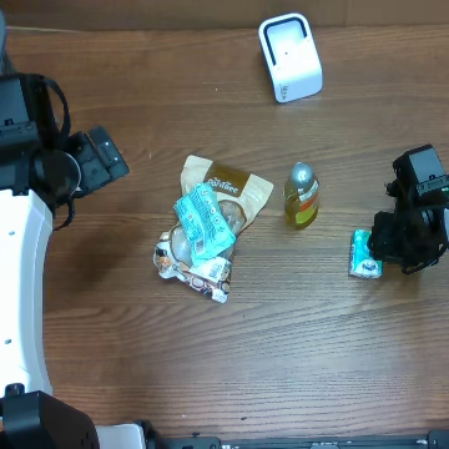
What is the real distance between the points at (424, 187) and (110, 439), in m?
0.466
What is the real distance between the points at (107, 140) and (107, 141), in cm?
0.2
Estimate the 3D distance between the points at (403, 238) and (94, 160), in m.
0.417
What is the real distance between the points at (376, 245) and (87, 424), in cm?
46.5
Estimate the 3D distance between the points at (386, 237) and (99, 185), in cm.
39.5
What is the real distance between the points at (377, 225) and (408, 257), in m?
0.065
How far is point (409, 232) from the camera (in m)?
0.781
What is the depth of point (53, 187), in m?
0.536
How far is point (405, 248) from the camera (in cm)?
79.9
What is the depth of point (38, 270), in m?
0.483
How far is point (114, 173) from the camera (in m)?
0.702
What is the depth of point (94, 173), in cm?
67.9
